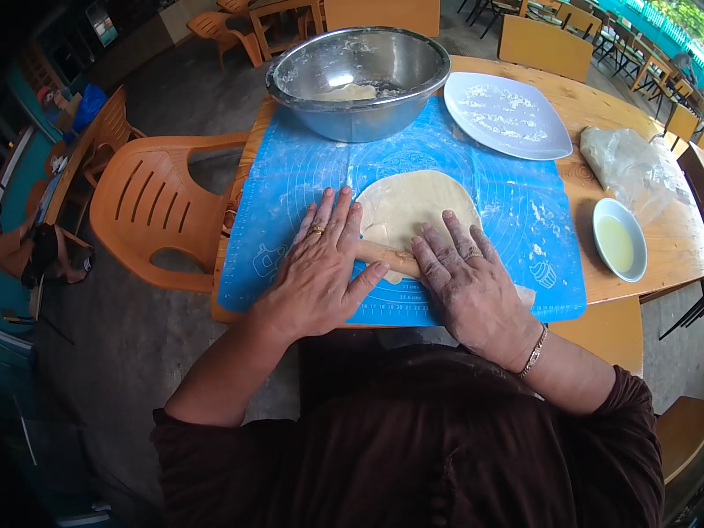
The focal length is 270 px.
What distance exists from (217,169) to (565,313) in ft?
4.966

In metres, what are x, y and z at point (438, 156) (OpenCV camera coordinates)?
(0.124, -0.157, 0.358)

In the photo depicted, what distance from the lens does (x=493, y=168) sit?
1.117ft

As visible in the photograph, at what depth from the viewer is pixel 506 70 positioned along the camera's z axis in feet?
1.400

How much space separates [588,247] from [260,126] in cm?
57.8

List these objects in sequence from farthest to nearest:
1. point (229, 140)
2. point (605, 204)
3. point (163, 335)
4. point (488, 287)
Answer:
point (163, 335), point (229, 140), point (605, 204), point (488, 287)

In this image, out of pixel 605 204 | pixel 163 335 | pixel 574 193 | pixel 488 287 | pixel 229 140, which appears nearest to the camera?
pixel 488 287

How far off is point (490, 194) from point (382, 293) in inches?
7.94

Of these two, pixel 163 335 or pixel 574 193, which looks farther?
pixel 163 335

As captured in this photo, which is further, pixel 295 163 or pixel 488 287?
pixel 295 163

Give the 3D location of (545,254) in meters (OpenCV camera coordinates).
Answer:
(0.254, -0.012, 0.291)

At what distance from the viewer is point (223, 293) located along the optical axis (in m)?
0.331

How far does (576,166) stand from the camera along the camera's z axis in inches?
12.70

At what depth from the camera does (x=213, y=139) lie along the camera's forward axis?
31.28 inches

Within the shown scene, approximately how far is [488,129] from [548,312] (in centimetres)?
29.8

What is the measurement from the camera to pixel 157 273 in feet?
2.079

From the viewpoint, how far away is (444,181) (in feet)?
1.121

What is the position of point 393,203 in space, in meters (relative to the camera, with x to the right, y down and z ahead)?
(0.053, -0.078, 0.338)

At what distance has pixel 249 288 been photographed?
1.078 feet

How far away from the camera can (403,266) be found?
0.955 feet

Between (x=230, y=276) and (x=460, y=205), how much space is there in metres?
0.316

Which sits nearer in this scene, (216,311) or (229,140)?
(216,311)

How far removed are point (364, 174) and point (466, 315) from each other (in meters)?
0.234
